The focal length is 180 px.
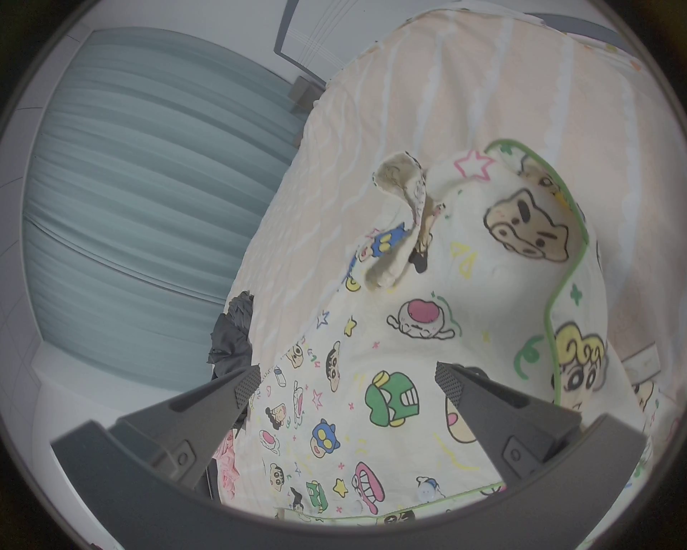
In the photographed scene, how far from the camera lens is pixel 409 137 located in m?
0.17

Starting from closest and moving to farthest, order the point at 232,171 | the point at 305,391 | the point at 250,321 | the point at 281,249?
1. the point at 305,391
2. the point at 281,249
3. the point at 250,321
4. the point at 232,171

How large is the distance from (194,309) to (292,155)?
4.993ft

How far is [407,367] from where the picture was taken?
0.12 m

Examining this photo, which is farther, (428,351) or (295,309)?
(295,309)

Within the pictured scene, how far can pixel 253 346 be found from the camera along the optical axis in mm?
450

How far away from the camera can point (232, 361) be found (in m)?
0.44

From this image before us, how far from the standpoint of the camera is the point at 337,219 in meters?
0.28

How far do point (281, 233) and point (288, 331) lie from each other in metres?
0.34

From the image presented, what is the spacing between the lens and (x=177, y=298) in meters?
1.23

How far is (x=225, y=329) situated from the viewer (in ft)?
1.67

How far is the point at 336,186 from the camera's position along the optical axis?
0.32 m

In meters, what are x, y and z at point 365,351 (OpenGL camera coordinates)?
(0.020, -0.070, -0.161)

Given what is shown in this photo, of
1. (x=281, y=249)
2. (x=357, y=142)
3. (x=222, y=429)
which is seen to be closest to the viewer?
(x=222, y=429)

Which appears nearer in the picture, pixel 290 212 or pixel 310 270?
pixel 310 270

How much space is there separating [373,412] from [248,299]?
58.8cm

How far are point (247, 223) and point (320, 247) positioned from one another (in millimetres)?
1222

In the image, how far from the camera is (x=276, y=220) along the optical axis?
2.194 feet

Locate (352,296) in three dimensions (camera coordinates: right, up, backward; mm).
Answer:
(10, -22, -190)

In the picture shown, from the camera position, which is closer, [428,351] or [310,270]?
[428,351]

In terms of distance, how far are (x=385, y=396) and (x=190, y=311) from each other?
1.86 metres

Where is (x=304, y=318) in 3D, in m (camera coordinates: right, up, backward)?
(-0.057, -0.065, -0.266)

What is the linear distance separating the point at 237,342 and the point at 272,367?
0.963 ft
